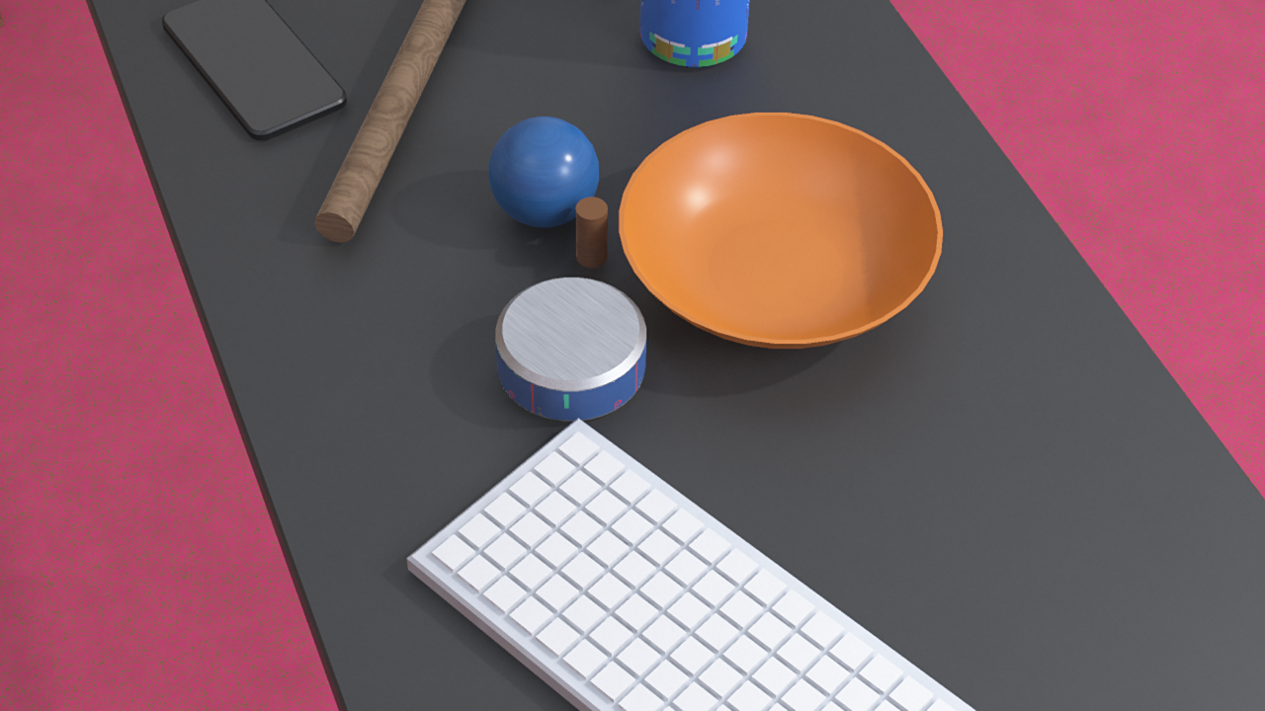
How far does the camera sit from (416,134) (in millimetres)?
1294

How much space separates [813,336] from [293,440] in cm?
30.2

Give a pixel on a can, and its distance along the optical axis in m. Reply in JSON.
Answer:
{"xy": [570, 349], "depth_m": 1.132}

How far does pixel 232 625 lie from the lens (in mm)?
2090

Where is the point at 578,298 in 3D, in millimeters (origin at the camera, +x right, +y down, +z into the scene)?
(-31, -32, 1156)

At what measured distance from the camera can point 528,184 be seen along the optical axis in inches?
47.02

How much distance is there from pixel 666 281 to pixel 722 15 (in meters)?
0.212

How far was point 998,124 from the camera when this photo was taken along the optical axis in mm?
2598

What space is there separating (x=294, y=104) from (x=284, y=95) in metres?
0.011

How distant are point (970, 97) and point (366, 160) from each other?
152.8cm

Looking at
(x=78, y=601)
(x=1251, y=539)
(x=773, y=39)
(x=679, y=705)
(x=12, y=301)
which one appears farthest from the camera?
(x=12, y=301)

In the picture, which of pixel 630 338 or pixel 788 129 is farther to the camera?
pixel 788 129

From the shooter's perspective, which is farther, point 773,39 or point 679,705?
point 773,39

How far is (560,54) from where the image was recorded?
1346 millimetres

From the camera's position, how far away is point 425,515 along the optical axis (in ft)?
3.605

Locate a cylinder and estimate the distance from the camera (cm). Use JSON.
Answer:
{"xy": [591, 232], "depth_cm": 119.7}

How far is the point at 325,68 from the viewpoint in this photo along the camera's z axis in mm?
1324

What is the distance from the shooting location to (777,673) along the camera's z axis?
101.7 centimetres

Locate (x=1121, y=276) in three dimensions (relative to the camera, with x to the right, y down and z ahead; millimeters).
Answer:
(583, -95, 2428)
